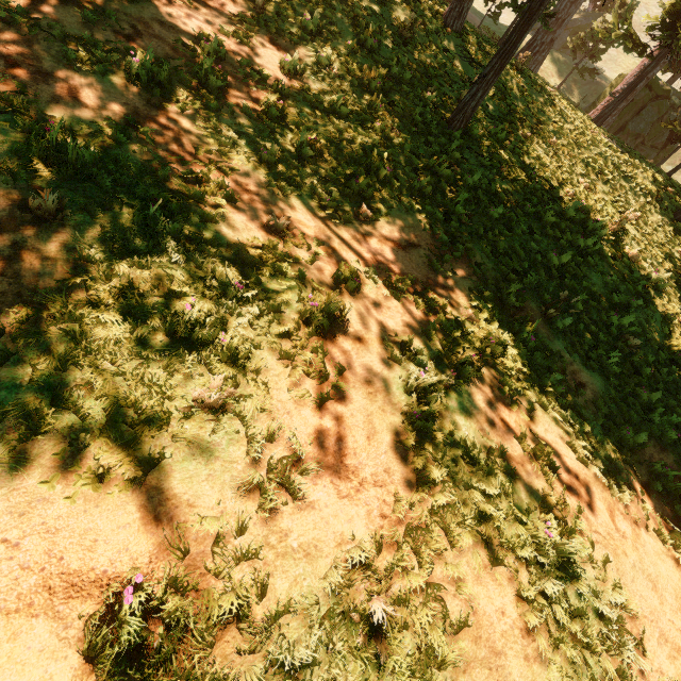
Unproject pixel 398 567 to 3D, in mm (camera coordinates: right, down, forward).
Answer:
(575, 2253, 3377)

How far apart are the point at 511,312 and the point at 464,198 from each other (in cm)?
321

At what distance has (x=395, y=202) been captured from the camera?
26.4 ft

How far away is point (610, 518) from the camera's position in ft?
17.3

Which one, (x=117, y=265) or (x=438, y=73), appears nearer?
(x=117, y=265)

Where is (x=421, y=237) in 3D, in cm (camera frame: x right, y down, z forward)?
(187, -236, 783)

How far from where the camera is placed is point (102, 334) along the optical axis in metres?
3.46

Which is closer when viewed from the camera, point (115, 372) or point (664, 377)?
point (115, 372)

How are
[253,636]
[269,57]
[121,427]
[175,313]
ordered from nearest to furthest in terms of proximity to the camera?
[253,636], [121,427], [175,313], [269,57]

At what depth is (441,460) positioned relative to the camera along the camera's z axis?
4258mm

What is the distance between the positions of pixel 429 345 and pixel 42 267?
5.14 meters

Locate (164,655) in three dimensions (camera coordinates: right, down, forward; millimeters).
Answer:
(-1191, 2134, 2303)

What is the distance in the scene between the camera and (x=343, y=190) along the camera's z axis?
7312 millimetres

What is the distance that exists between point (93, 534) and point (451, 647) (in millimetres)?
3307

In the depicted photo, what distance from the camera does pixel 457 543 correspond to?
12.3 feet

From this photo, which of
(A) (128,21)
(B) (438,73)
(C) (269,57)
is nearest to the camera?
(A) (128,21)

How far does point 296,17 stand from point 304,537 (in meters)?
13.1

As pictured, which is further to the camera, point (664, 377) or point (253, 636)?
point (664, 377)

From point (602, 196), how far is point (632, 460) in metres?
11.1

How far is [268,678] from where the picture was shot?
8.46ft

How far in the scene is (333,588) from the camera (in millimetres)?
3080

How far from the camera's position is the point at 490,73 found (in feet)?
30.8

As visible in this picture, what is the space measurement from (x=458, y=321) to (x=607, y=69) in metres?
44.8
